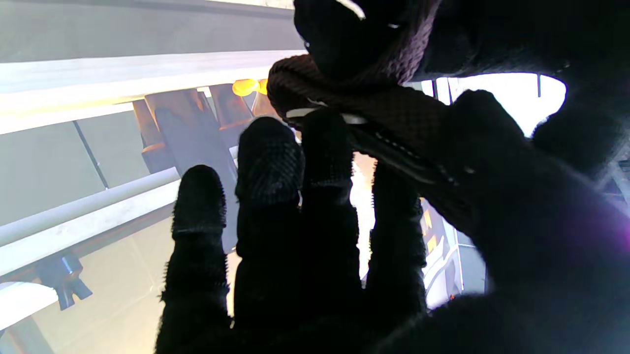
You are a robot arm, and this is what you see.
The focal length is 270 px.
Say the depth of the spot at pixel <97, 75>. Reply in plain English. Maybe 32.7 cm.
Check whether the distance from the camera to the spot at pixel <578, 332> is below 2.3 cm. Nope
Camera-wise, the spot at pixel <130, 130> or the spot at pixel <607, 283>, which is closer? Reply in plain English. The spot at pixel <607, 283> is the nearer one.
